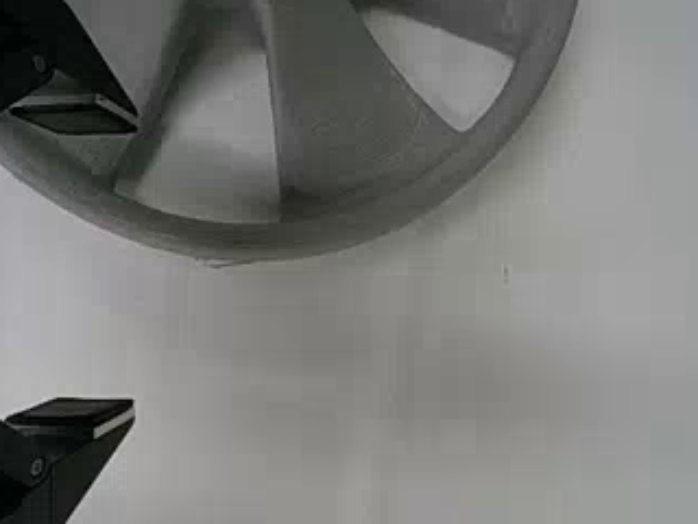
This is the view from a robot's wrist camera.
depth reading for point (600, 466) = 26.1 centimetres
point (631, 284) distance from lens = 26.1 centimetres
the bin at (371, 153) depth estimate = not in this picture
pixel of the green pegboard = not in this picture
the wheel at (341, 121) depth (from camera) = 22.5 centimetres
